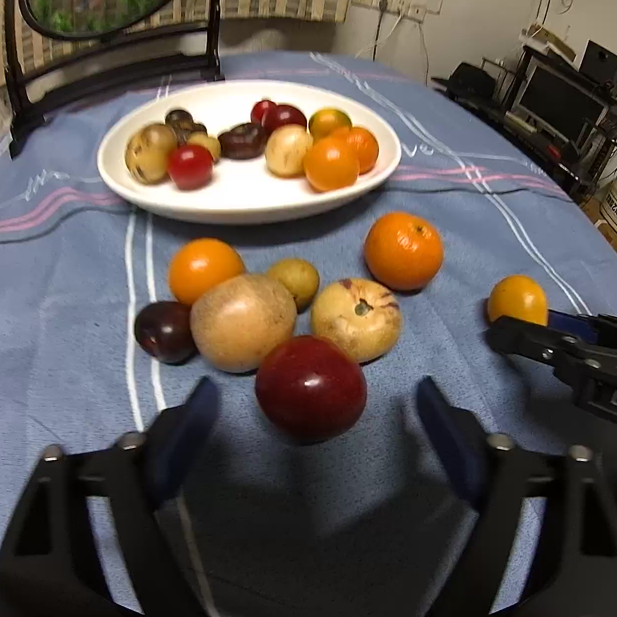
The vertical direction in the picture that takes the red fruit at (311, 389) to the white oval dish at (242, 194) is up.
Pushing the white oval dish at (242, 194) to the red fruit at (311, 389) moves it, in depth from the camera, closer
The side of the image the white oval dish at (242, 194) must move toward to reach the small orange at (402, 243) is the right.
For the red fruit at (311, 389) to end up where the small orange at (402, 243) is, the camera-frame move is 46 millimetres to the right, 58 millimetres up and 56 millimetres forward.
